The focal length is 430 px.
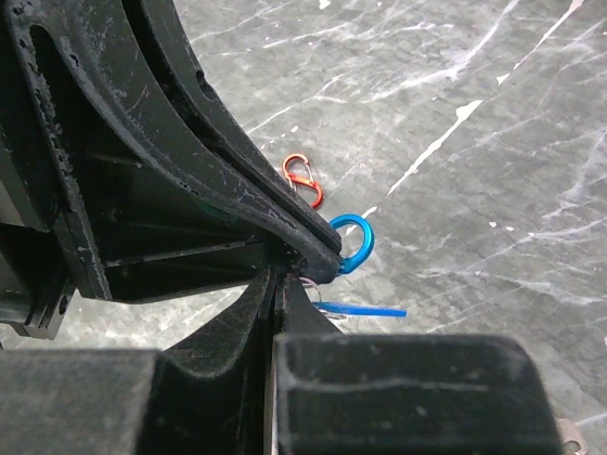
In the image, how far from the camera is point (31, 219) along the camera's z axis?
9.2 centimetres

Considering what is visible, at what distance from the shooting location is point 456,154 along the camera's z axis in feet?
1.028

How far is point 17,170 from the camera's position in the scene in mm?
81

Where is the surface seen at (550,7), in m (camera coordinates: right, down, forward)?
(0.191, -0.171, 0.330)

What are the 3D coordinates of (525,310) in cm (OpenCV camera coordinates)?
(13.8, 5.2, 26.7)

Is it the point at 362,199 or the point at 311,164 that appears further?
the point at 311,164

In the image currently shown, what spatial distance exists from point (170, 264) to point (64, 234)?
0.045 meters

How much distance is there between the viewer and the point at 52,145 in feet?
0.289

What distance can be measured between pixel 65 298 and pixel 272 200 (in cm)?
7.1

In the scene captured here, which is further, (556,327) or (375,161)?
(375,161)

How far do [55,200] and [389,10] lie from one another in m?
0.359

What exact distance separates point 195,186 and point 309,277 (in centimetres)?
6.6

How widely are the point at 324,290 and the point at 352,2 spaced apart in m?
0.267

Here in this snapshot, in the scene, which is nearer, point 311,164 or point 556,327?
point 556,327

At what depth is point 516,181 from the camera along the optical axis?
0.295m

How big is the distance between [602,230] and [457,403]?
0.292 m

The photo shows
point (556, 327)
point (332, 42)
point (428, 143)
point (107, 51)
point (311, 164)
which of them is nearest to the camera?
point (107, 51)

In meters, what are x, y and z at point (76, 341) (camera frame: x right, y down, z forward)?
(-0.193, 0.097, 0.357)

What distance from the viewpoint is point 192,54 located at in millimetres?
117

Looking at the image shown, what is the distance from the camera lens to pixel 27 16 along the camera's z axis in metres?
0.068

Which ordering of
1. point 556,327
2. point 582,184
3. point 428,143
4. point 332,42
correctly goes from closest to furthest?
point 556,327 < point 582,184 < point 428,143 < point 332,42

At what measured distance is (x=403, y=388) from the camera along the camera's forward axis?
3.7 cm

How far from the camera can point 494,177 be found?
300mm
